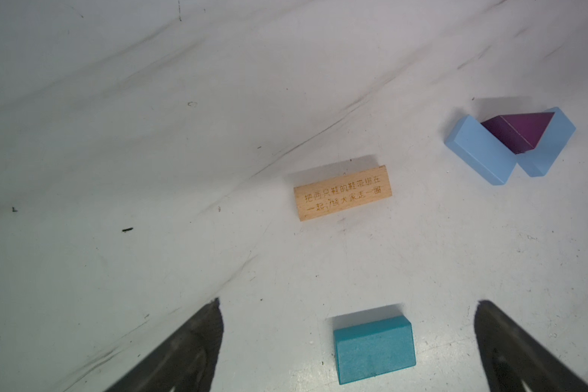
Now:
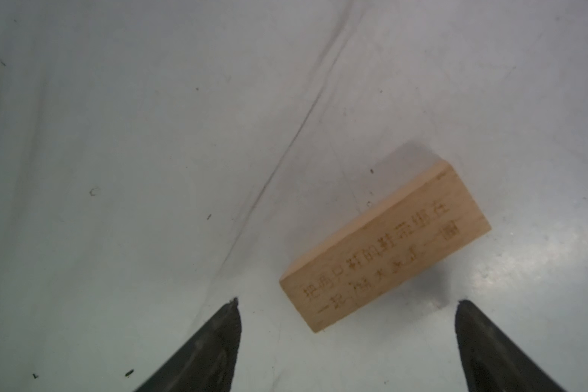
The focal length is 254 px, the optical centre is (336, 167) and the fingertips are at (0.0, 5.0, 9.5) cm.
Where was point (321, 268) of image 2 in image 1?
[318, 187]
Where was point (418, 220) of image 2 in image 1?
[367, 181]
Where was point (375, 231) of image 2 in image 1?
[348, 179]
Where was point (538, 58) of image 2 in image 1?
[420, 146]
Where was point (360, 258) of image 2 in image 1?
[338, 189]
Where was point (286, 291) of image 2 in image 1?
[295, 193]
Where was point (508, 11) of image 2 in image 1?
[414, 126]
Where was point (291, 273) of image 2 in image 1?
[302, 185]
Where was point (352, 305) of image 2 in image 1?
[326, 211]
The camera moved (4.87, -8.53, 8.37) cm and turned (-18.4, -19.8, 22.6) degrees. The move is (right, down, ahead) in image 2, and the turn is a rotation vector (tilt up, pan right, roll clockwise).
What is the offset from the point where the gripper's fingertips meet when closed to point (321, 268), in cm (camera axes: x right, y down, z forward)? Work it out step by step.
Match in image 1: (318, 187)
Lens distortion: small
With the camera's turn undone = (318, 187) rotated by (18.4, 19.8, -22.6) degrees = (400, 92)
Parallax in y = 92 - 268 = -176 px
Pixels from centre = 92 - 167 = -75 px
Depth = (focal length * move down - pixels from centre * move ahead) / parallax = (254 * (-8.53) - (-75) * 8.37) / (-176) = (-2166.62 - (-627.75)) / (-176) = -1538.87 / (-176) = 8.7 cm
Right of the camera: about -0.5 cm
Down from the camera: about 3.3 cm
From the fingertips = (right, down, depth) - fingertips = (-0.5, 3.3, 8.7) - (0.0, 5.0, 9.5) = (-0.5, -1.7, -0.8) cm
Is that point where the fingertips would close? no
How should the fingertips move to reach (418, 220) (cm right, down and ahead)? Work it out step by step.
Match in image 1: (367, 181)
Lens distortion: small
With the camera's turn undone = (367, 181) rotated by (18.4, 19.8, -22.6) degrees = (452, 61)
Parallax in y = 61 - 220 = -159 px
Pixels from centre = 61 - 167 = -106 px
Depth = (focal length * move down - pixels from centre * move ahead) / parallax = (254 * (-8.53) - (-106) * 8.37) / (-159) = (-2166.62 - (-887.22)) / (-159) = -1279.4 / (-159) = 8.0 cm
Right of the camera = (x - centre x) * depth / focal length = (418 - 336) * 8.0 / 254 = 2.6 cm
Down from the camera = (y - centre y) * depth / focal length = (220 - 167) * 8.0 / 254 = 1.7 cm
From the fingertips = (right, down, depth) - fingertips = (2.6, 1.7, 8.0) - (0.0, 5.0, 9.5) = (2.6, -3.3, -1.5) cm
Is that point where the fingertips would close? no
